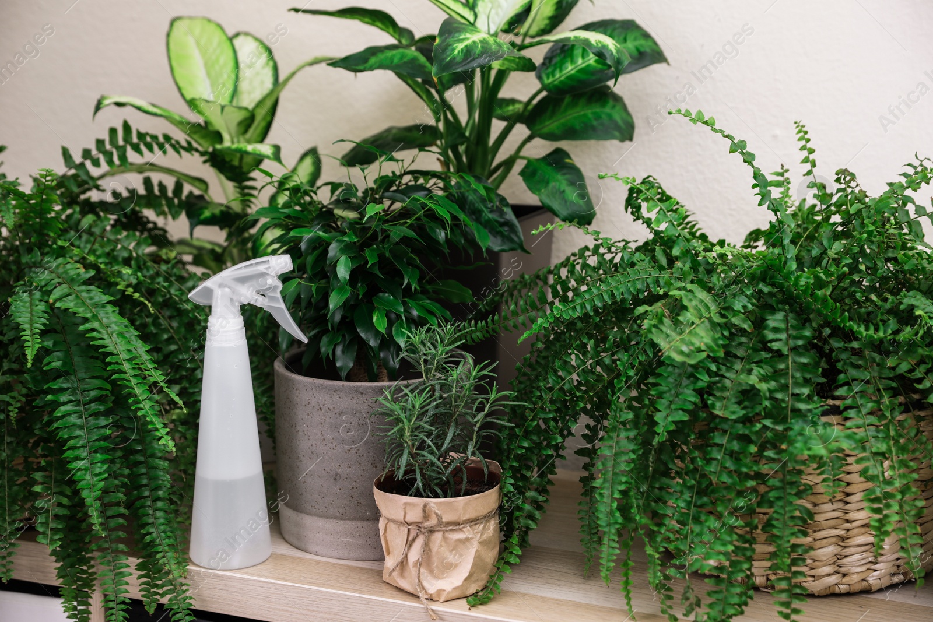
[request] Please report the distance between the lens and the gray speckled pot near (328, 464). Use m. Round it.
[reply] Approximately 0.84 m.
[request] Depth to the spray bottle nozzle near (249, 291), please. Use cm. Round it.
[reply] Approximately 83 cm.
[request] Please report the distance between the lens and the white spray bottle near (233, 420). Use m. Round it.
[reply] Approximately 0.84 m.
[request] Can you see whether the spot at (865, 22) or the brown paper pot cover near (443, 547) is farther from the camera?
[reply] The spot at (865, 22).
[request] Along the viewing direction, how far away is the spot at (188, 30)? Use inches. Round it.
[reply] Approximately 43 in.
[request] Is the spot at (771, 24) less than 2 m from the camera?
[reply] Yes.
